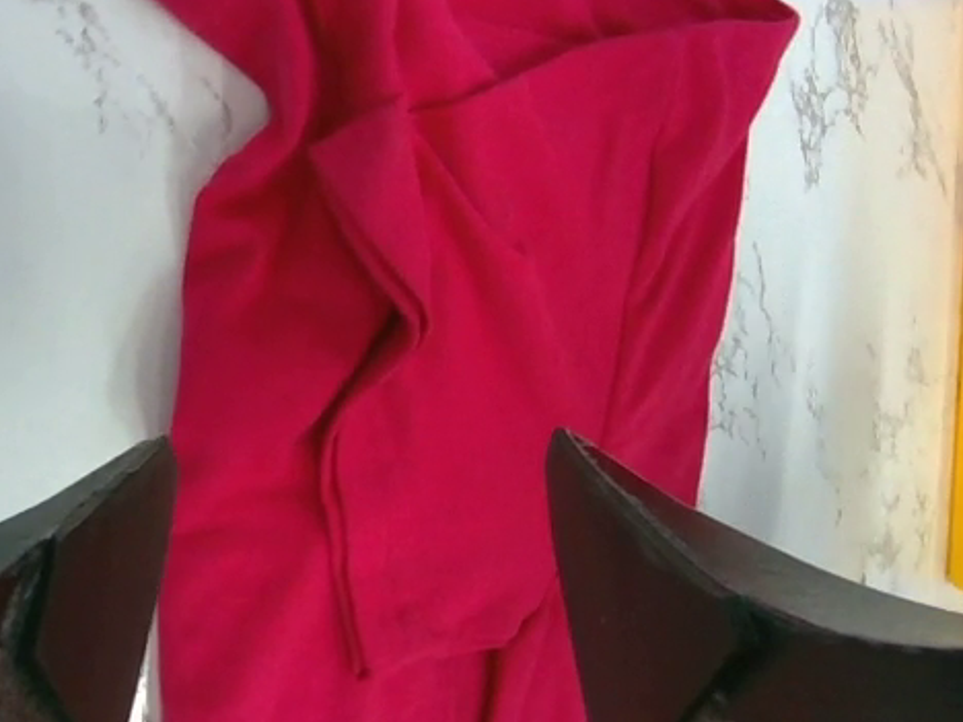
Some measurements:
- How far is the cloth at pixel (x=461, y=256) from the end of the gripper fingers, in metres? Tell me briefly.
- The cloth at pixel (x=461, y=256) is located 0.101 metres from the end effector's fingertips.
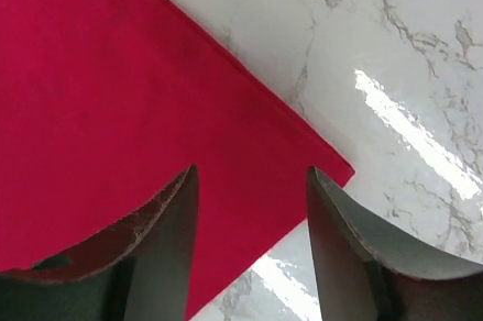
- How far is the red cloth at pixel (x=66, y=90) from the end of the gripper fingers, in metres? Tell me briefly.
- The red cloth at pixel (x=66, y=90) is located 0.095 metres from the end effector's fingertips.
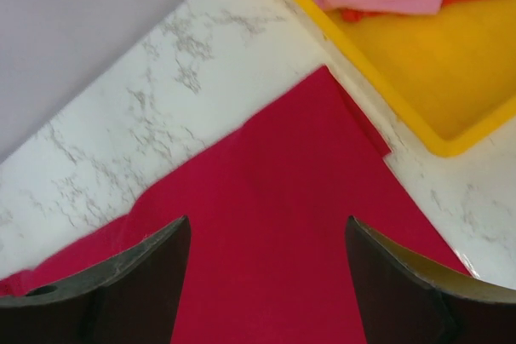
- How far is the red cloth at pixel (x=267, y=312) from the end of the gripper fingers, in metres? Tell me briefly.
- The red cloth at pixel (x=267, y=312) is located 0.238 metres from the end effector's fingertips.
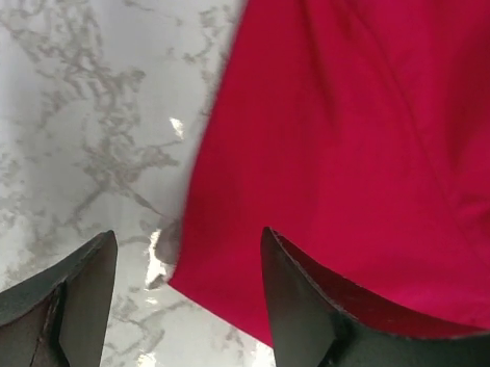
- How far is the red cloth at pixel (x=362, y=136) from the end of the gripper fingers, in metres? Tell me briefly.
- The red cloth at pixel (x=362, y=136) is located 0.086 metres from the end effector's fingertips.
